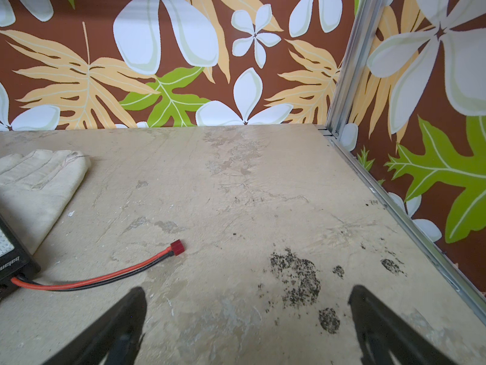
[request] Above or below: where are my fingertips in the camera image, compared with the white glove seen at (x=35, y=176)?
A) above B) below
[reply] B)
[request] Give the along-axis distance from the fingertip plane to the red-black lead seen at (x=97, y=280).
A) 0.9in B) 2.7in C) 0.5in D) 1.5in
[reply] B)
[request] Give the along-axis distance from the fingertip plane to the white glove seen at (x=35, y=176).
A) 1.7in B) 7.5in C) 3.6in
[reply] B)
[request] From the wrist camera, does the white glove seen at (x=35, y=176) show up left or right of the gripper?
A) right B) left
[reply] B)
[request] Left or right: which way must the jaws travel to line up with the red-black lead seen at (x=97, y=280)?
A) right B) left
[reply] B)
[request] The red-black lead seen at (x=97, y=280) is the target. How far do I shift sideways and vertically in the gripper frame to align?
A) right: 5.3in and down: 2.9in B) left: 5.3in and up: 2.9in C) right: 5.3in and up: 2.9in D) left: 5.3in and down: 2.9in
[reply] D)
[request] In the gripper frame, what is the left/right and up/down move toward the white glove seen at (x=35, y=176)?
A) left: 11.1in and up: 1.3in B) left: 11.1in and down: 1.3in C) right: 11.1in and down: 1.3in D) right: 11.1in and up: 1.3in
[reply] B)
